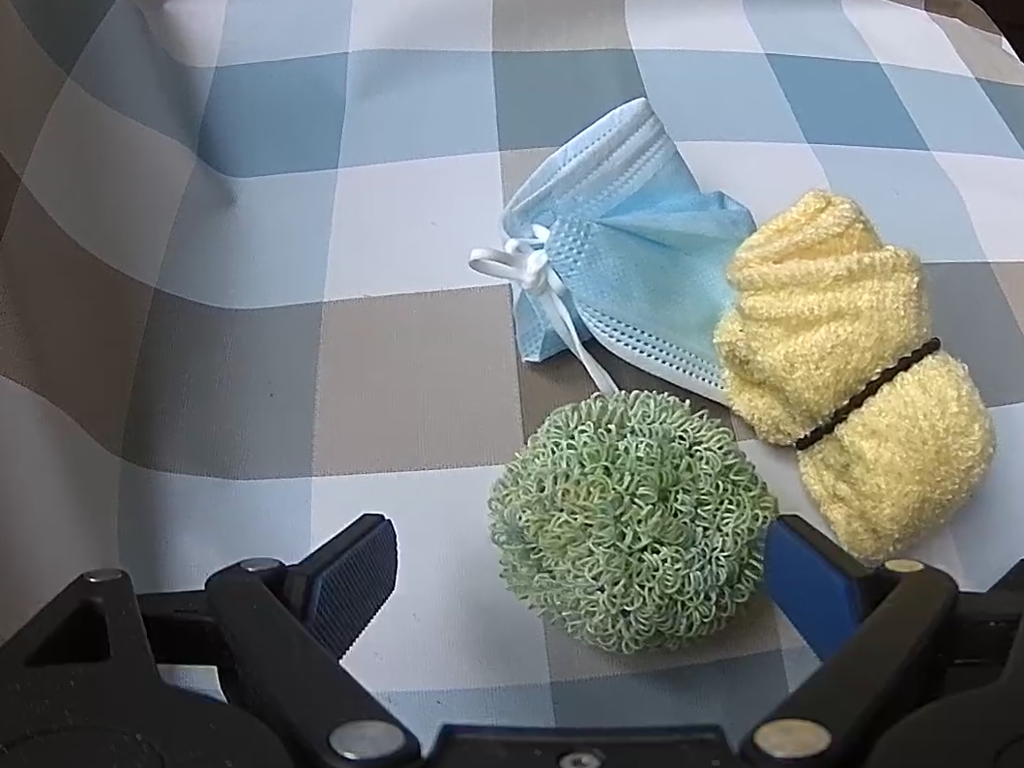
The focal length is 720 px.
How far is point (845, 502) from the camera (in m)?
0.177
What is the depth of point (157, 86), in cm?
23.3
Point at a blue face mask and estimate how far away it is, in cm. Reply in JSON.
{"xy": [616, 250], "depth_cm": 19.1}
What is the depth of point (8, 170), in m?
0.153
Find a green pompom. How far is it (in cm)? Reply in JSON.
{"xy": [632, 512], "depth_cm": 14.6}
